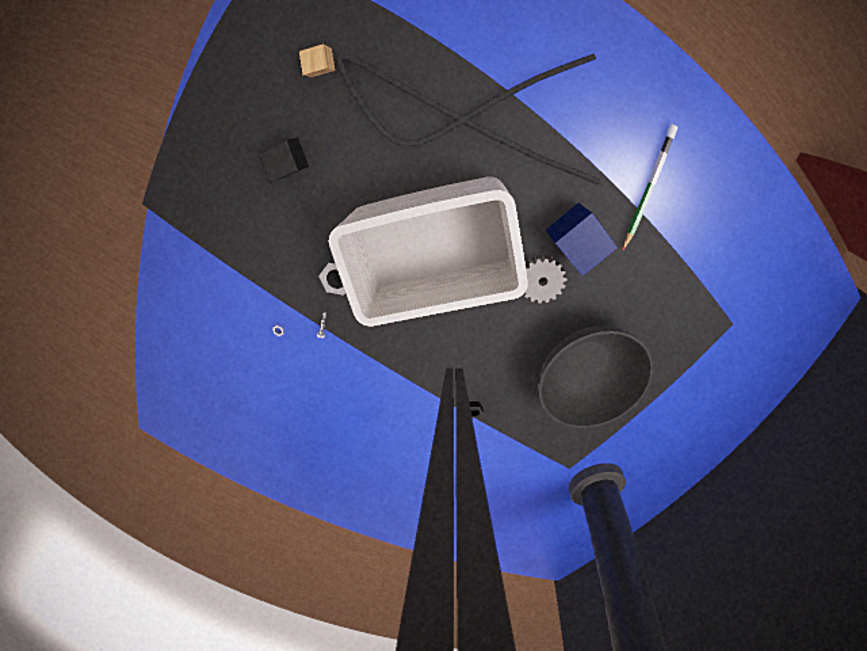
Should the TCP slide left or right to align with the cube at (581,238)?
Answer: right
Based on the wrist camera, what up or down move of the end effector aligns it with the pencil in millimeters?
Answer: 36 up
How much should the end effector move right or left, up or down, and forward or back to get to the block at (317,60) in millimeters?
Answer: 116 left, 144 up and 236 forward
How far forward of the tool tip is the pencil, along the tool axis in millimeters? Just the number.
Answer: 244
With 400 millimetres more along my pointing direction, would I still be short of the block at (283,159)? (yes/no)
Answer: no
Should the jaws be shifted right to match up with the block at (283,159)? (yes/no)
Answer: no
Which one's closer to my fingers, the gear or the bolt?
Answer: gear
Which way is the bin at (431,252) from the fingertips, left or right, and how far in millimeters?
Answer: 22 left
